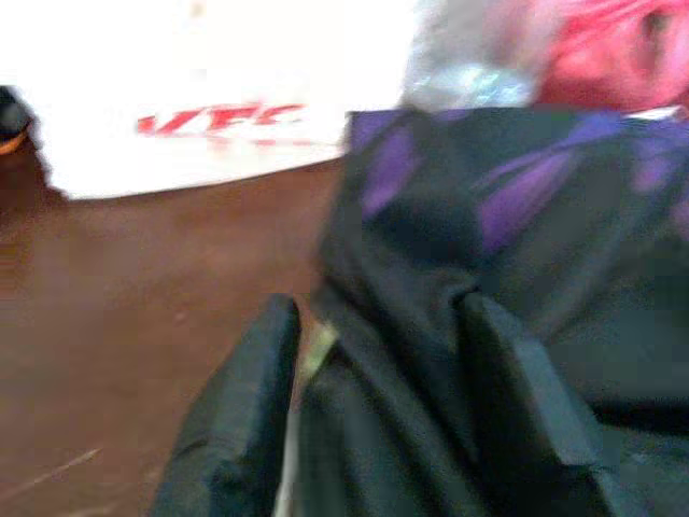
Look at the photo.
Question: Distance of the black-and-purple garment near 507,227 relative to the white bag near 206,120?
1) 21.4 cm
2) 9.7 cm
Answer: 1

Question: Distance of the point at 211,283 relative to the point at 43,388?
1) 50.1 cm
2) 28.7 cm
3) 16.5 cm
4) 9.4 cm
Answer: 4

Question: Distance of the point at 193,313 relative to the point at 170,115?
1) 11.9 cm
2) 16.8 cm
3) 23.6 cm
4) 8.5 cm
Answer: 1

Question: Distance of the point at 448,390 relative to the point at 94,31?
1) 63.2 cm
2) 40.4 cm
3) 25.8 cm
4) 98.9 cm
Answer: 3

